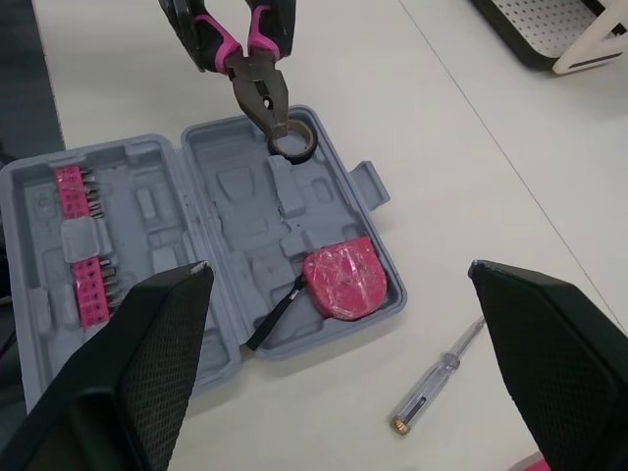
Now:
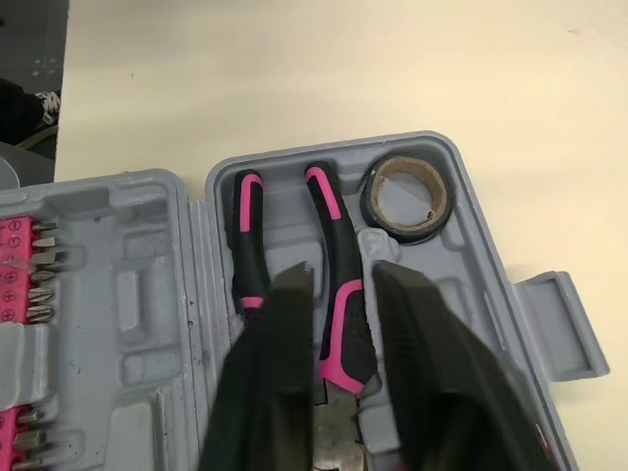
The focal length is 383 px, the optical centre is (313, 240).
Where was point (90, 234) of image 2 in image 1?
[113, 174]
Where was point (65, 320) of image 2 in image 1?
[109, 220]
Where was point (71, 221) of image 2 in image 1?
[98, 170]
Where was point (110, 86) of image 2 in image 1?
[101, 94]
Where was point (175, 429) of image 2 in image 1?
[188, 255]
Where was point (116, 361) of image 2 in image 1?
[146, 234]
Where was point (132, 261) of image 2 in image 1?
[143, 186]
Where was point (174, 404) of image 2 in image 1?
[184, 245]
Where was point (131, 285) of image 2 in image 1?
[146, 197]
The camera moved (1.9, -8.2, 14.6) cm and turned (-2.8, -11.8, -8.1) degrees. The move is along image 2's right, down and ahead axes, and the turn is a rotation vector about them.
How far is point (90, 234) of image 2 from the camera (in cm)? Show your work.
Same point in image 1: (113, 174)
Lens distortion: small
Without the rotation = (113, 174) rotated by (2.8, 11.8, 8.1) degrees = (214, 140)
Shift in x = 214 - 90 = 124 px
Pixels from centre = 214 - 313 = -99 px
Depth = (focal length * move right - pixels from centre * move ahead) / shift = (383 * 1.9 - (-99) * 14.6) / 124 = (727.7 - (-1445.4)) / 124 = 2173.1 / 124 = 17.5 cm
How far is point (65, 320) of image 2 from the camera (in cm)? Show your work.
Same point in image 1: (109, 220)
Lens distortion: small
Without the rotation = (109, 220) rotated by (2.8, 11.8, 8.1) degrees = (206, 182)
Shift in x = 206 - 65 = 141 px
Pixels from centre = 206 - 313 = -107 px
Depth = (focal length * move right - pixels from centre * move ahead) / shift = (383 * 1.9 - (-107) * 14.6) / 141 = (727.7 - (-1562.2)) / 141 = 2289.9 / 141 = 16.2 cm
